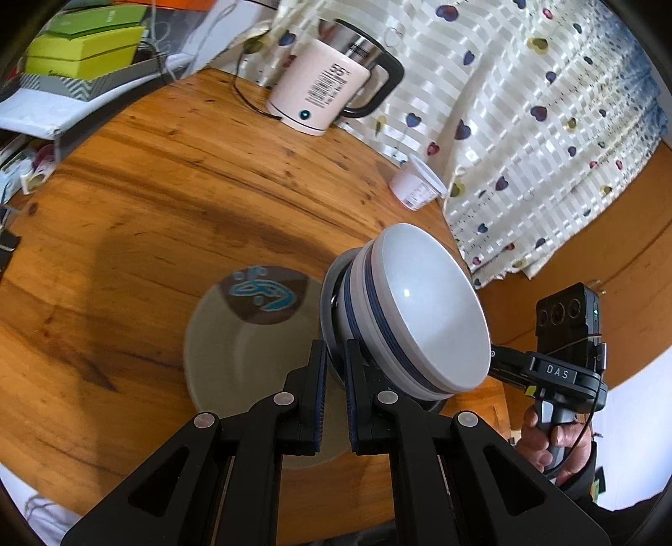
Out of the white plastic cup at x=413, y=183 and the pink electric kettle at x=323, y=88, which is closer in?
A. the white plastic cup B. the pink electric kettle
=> B
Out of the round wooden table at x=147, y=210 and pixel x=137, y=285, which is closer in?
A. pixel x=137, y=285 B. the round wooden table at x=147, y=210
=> A
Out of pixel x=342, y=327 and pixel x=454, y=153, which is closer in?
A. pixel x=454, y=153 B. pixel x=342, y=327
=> B
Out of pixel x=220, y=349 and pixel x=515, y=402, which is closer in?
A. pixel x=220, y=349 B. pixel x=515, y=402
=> A
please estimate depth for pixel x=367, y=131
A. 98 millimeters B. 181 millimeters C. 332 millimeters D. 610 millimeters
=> D
